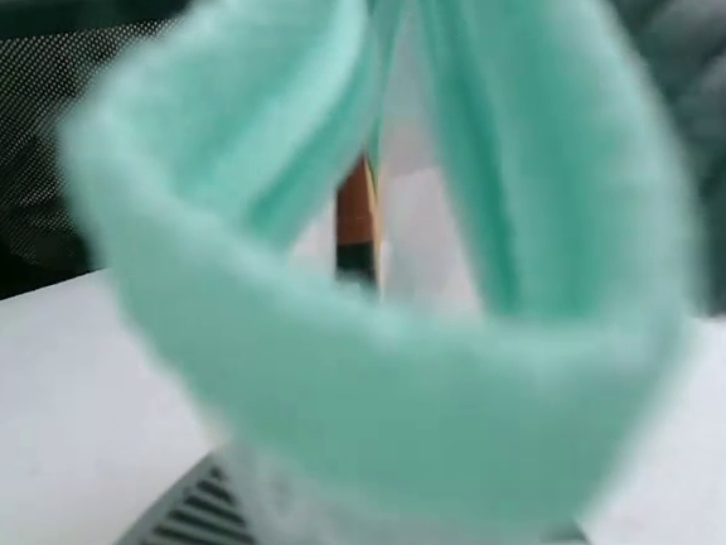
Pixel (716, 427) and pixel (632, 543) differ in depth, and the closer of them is pixel (632, 543).
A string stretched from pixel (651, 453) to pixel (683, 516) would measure three centimetres.
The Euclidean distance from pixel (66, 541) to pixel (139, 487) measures four centimetres.
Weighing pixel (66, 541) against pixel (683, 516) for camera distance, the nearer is pixel (683, 516).
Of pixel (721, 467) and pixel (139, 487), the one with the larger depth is pixel (139, 487).
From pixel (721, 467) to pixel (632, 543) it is six centimetres.
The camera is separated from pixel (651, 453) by twenty-five centimetres.
